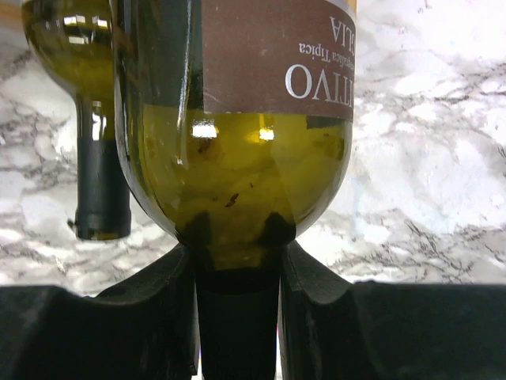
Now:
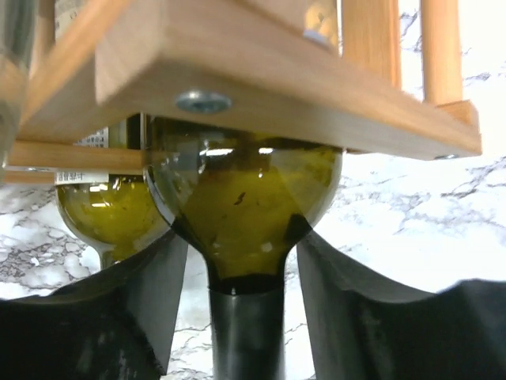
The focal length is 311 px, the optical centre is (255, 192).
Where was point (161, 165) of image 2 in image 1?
moved
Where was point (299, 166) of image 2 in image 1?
moved
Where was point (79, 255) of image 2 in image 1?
[51, 136]
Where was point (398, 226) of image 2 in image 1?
[388, 128]
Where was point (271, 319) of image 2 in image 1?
moved
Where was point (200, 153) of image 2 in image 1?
moved
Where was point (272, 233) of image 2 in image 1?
moved
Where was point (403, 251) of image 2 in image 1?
[390, 153]
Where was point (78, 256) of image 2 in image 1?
[50, 137]
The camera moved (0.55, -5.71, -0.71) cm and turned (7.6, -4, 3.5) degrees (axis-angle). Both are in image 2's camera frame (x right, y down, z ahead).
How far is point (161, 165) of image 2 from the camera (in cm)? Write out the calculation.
Match in image 1: it moved, so can't triangulate
Estimated depth ~ 9.9 cm
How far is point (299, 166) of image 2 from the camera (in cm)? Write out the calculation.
Match in image 1: it moved, so can't triangulate
Estimated depth ~ 9.5 cm
